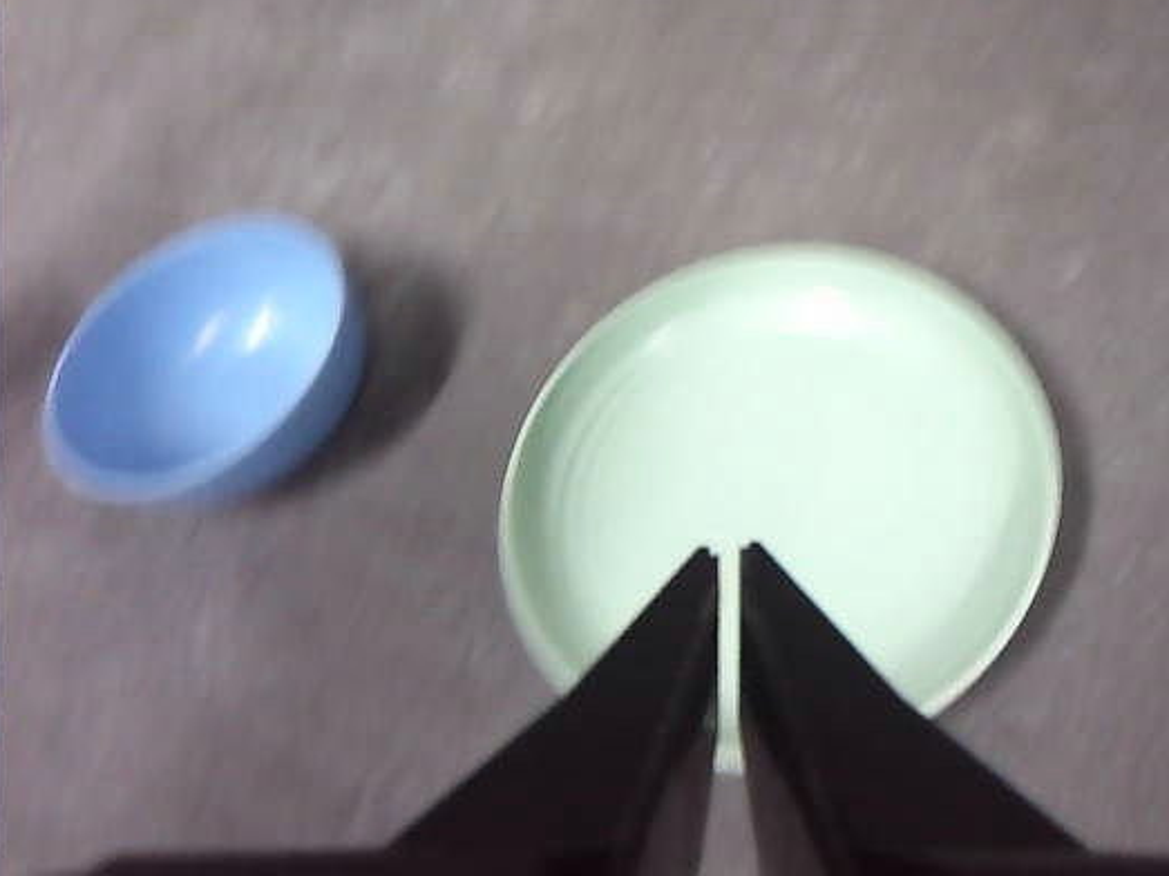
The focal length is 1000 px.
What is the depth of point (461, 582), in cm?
39.6
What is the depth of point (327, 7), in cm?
64.6
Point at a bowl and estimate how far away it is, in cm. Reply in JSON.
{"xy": [200, 356], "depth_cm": 48.3}
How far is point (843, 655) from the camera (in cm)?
9.3
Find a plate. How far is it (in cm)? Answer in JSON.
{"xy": [787, 461], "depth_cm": 39.0}
